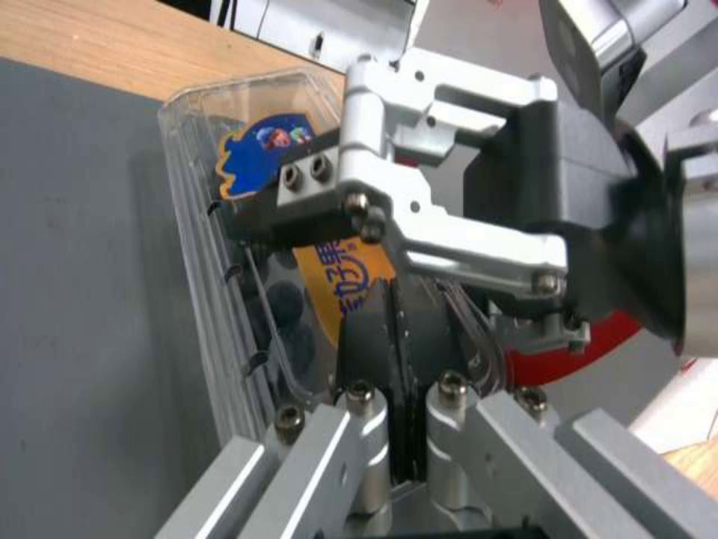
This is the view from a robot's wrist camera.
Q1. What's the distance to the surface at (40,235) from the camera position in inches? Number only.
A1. 5.8

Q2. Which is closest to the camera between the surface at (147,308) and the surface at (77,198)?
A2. surface at (147,308)

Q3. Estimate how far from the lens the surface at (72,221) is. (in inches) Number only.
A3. 6.2

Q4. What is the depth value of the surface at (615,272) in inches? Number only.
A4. 4.4

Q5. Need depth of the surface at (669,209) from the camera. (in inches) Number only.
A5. 4.1

